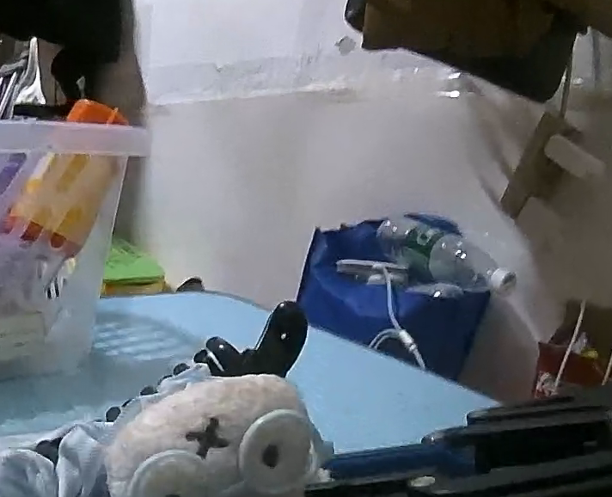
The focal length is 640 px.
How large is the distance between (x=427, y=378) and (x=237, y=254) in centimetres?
81.8

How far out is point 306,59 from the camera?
1045mm

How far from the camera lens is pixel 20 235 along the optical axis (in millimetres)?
290

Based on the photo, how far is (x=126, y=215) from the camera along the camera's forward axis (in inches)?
57.73

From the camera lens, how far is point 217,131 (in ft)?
3.989

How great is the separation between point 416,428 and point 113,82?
1.386 m

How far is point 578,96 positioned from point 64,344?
0.663 meters

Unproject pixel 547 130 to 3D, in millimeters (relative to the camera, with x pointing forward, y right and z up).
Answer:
(720, 283, 151)

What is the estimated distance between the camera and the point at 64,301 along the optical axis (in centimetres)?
31.8

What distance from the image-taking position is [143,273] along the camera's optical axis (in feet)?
4.200

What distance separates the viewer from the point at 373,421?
12.23 inches

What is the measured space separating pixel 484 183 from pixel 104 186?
61.1cm

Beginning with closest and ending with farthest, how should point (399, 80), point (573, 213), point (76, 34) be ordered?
point (573, 213)
point (399, 80)
point (76, 34)

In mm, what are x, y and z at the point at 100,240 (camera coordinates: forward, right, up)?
(328, -106, 7)

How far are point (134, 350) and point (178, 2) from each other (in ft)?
3.650

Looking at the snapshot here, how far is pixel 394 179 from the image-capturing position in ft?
3.045

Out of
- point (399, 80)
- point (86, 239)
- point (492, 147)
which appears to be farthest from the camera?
point (399, 80)

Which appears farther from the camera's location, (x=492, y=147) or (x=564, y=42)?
(x=492, y=147)

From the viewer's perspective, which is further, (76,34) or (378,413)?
(76,34)

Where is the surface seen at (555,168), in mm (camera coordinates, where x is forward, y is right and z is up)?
(732, 296, 107)

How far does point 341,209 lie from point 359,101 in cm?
17.1

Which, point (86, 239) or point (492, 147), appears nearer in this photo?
point (86, 239)

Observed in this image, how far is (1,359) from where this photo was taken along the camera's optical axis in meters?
0.296
